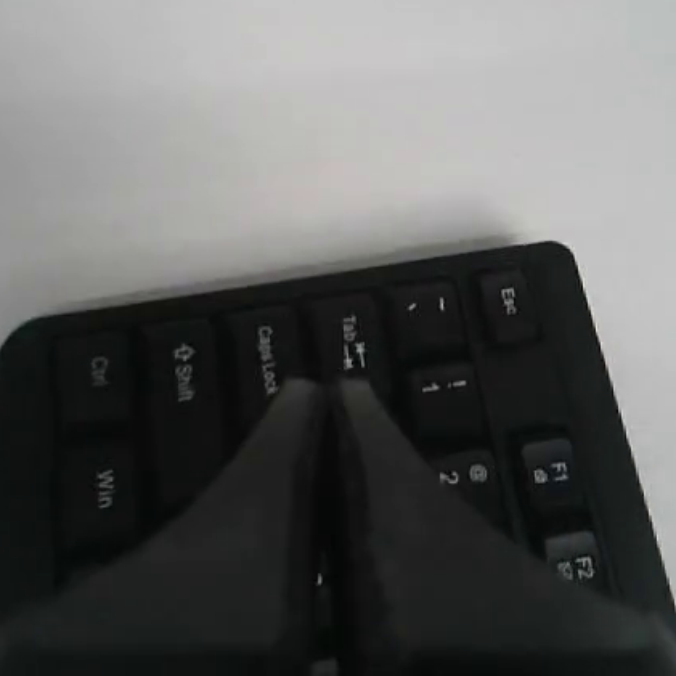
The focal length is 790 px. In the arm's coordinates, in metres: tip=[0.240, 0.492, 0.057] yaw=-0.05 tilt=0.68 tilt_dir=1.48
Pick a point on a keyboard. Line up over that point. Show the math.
Keyboard: at (119, 410)
Spot straight below the gripper: (303, 495)
Offset right in the image ≈ -0.041 m
Offset up in the image ≈ 0.017 m
Image right, in the arm's axes = (cos(yaw), sin(yaw)) = (cos(-0.05), sin(-0.05)) = (0.999, -0.050)
Image up, in the arm's axes = (-sin(yaw), cos(yaw)) = (0.050, 0.999)
Move = offset right * image right + offset up * image up = -0.041 * (0.999, -0.050) + 0.017 * (0.050, 0.999) = (-0.040, 0.019) m
New position = tip + move = (0.240, 0.492) + (-0.040, 0.019) = (0.200, 0.511) m
Length of the move = sqrt((-0.040)^2 + 0.019^2) = 0.044 m
Lined up before the move (within 0.02 m)? 0.044 >= 0.02, so no
